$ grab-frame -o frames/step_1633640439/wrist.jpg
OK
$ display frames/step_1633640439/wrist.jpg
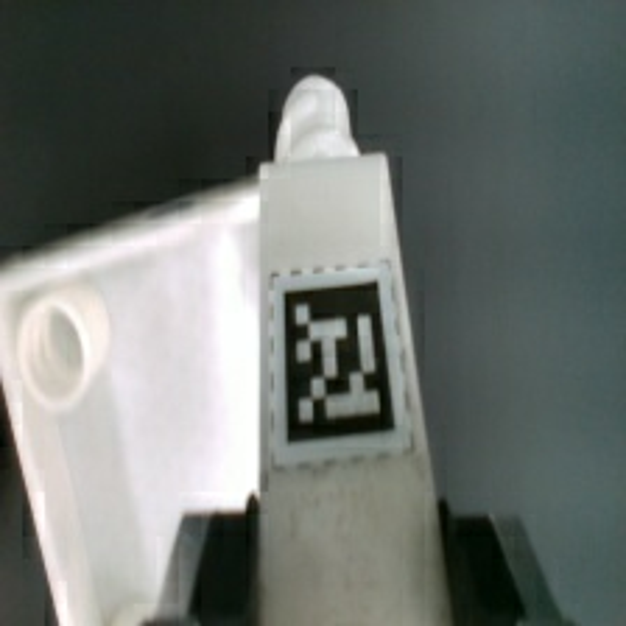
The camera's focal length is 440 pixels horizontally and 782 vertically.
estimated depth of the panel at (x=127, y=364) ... 23.5 cm
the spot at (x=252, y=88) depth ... 22.3 cm
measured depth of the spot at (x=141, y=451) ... 24.2 cm
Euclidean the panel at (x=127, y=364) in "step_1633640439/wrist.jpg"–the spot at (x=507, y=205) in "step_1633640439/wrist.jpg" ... 21.0 cm
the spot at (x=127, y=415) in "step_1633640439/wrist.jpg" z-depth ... 23.9 cm
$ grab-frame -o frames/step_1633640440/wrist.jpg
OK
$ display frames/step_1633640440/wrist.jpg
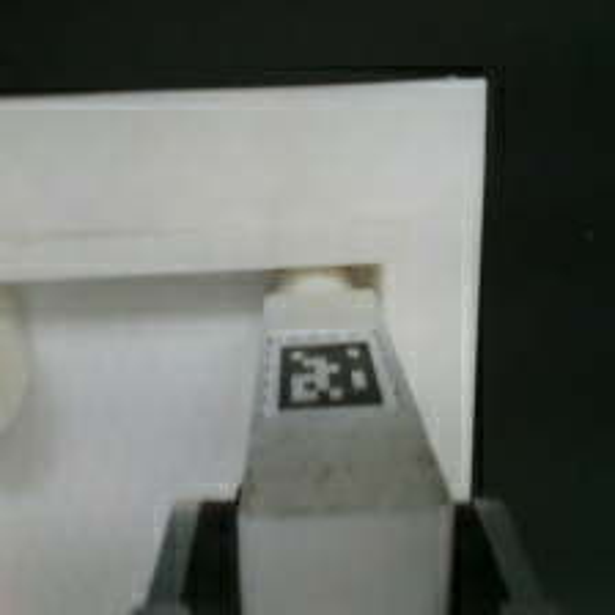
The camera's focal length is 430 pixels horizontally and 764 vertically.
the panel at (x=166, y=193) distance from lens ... 11.8 cm
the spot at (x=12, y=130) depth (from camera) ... 11.5 cm
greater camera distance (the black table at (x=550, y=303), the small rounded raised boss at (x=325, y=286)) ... The black table
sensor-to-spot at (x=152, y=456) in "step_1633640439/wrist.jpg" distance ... 24.3 cm
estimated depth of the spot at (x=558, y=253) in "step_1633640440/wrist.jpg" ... 15.1 cm
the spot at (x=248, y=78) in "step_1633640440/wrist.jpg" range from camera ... 14.0 cm
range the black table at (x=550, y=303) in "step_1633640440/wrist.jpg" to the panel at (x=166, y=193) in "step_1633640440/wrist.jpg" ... 13.0 cm
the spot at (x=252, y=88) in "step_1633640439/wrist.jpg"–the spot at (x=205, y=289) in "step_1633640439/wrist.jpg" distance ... 6.4 cm
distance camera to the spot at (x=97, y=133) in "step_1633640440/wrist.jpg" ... 11.5 cm
